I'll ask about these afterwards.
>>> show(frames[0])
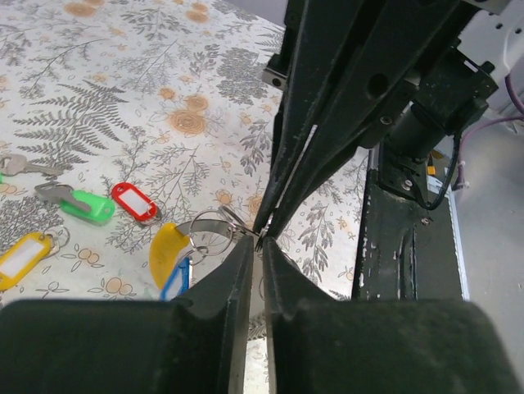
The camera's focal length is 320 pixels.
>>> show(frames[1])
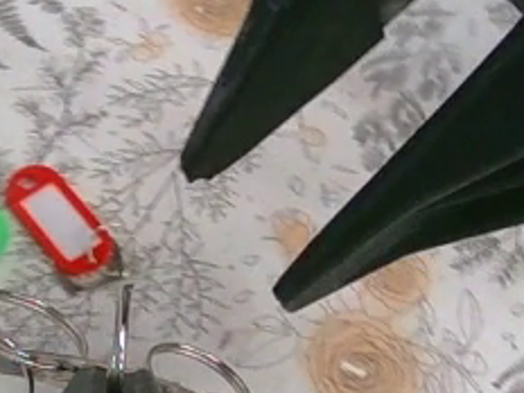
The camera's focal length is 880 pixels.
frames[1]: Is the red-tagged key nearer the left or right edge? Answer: Left
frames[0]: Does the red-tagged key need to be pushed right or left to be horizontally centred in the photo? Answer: Right
